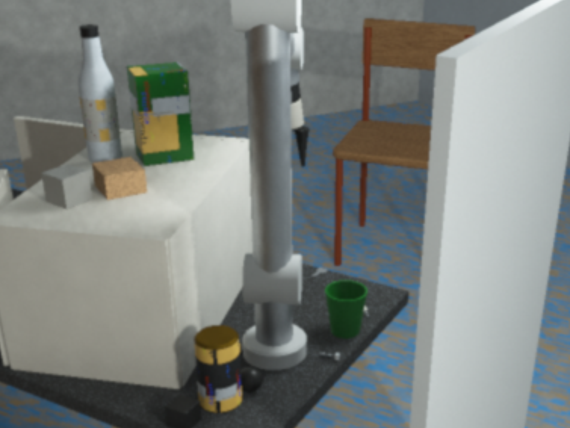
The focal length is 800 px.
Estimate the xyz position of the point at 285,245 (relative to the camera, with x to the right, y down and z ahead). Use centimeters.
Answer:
(0.0, 5.0, 125.4)

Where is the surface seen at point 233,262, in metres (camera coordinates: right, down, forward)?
(-0.095, 0.092, 1.508)

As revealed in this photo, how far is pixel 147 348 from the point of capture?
1.256 metres

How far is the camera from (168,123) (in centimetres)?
143.5

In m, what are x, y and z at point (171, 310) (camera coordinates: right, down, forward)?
(-0.170, 0.147, 1.217)

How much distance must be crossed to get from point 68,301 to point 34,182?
1.916 ft

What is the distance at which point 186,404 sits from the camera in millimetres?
1177

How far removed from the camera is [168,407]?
3.844 ft

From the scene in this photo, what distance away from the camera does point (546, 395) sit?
7.490ft

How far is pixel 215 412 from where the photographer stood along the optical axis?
121.0 centimetres

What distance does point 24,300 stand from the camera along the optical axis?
127.2cm

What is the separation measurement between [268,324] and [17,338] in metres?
0.399

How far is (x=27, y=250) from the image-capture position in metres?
1.232

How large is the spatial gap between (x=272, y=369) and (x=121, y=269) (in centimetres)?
29.8

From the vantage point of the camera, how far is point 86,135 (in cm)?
145.3

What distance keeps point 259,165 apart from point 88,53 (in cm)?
40.1
